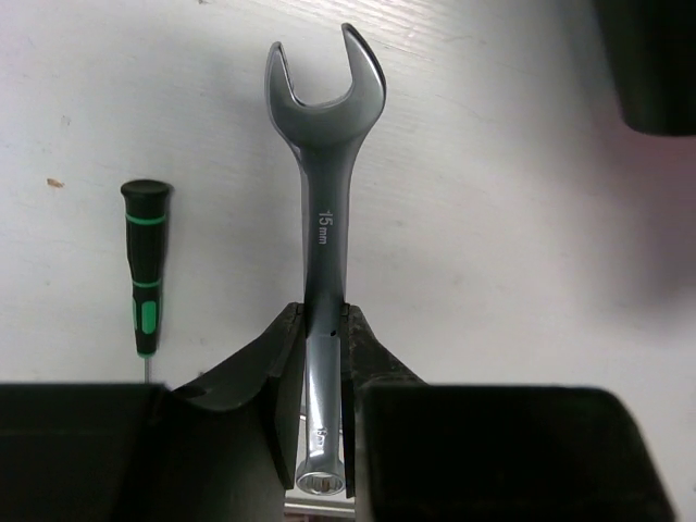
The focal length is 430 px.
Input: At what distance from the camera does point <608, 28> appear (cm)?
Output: ~15.9 centimetres
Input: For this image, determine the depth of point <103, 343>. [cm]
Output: ~23.0 centimetres
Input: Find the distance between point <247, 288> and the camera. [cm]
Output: ~22.0 centimetres
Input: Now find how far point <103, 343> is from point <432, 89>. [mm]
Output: ~210 millimetres
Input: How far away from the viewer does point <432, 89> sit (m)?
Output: ~0.179 metres
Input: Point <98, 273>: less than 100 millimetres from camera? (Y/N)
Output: N
